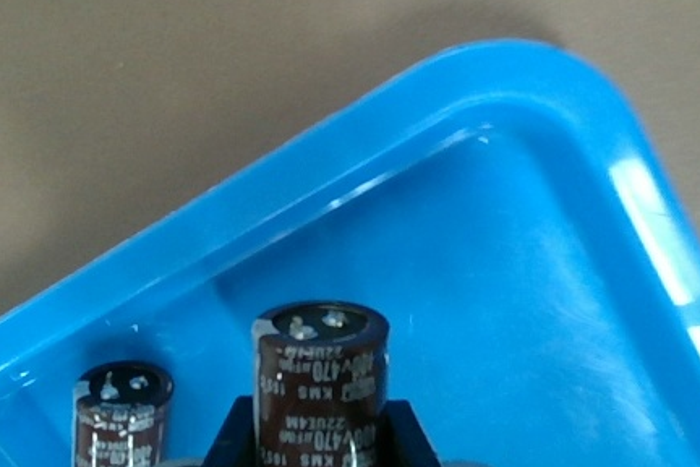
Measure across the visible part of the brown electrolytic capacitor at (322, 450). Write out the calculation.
Physical size ≈ 2.6 cm
Opposite edges: (257, 449), (378, 452)
Size in pixels = √((378 - 257)² + (452 - 449)²) = 121 px
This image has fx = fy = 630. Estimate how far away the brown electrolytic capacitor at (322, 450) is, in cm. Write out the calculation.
Depth = focal length × physical size / size in pixels = 630 × 2.6 / 121 = 13.5 cm
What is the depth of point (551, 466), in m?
0.20
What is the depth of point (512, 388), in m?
0.20
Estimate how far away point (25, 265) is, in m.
0.21
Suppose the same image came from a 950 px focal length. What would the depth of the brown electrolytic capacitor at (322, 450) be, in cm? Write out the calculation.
Depth = focal length × physical size / size in pixels = 950 × 2.6 / 121 = 20.4 cm
